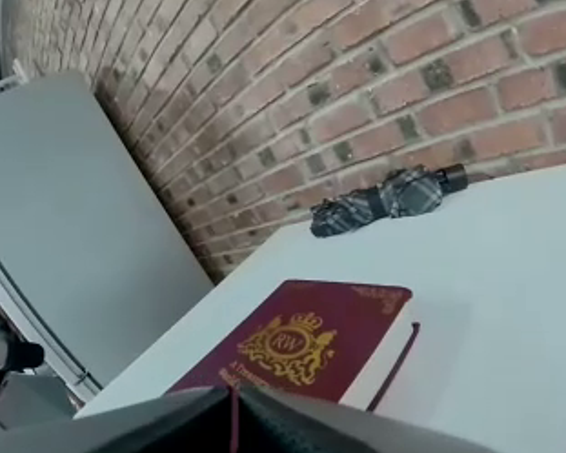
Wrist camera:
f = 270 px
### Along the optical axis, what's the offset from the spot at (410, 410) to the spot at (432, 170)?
11.0 in

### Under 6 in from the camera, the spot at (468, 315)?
No

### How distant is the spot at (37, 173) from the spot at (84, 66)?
19.7 in

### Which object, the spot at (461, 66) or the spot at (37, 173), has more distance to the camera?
The spot at (37, 173)

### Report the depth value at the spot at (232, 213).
30.6 in

